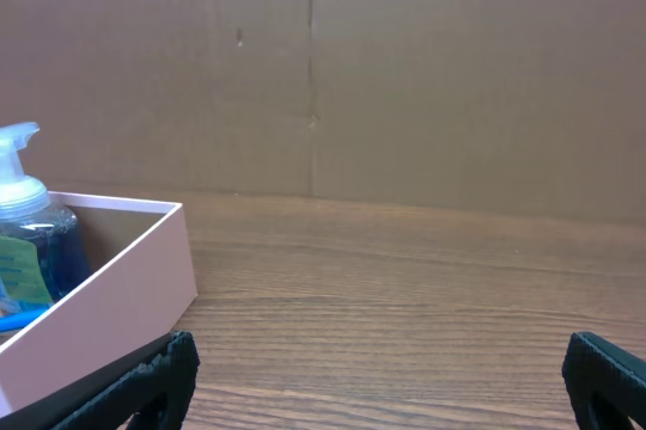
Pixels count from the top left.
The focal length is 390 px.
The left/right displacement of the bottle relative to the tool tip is 10.6 in to the left.
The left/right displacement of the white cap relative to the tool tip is 10.7 in to the left.
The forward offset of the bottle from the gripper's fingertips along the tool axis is 7.5 in.
